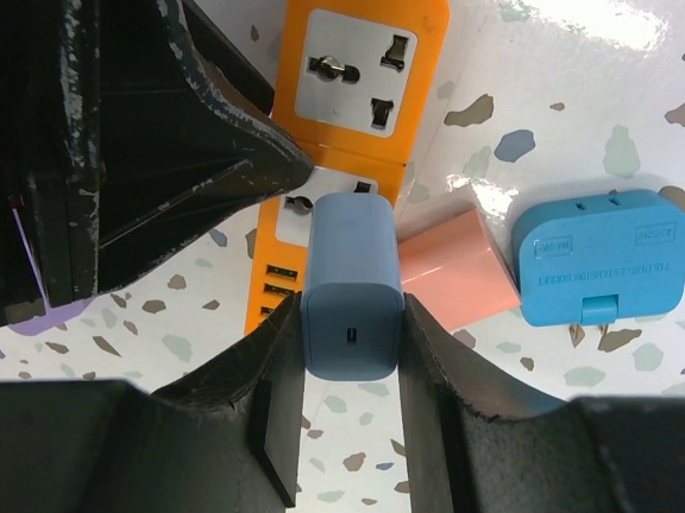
Rotate this image 180 degrees: would the plug @ (351,283) then appear lower than the orange power strip @ (347,75)? no
Suppose the image is rotated 180 degrees. Which of the plug @ (351,283) or the orange power strip @ (347,75) would end up nearer the bottom edge? the orange power strip
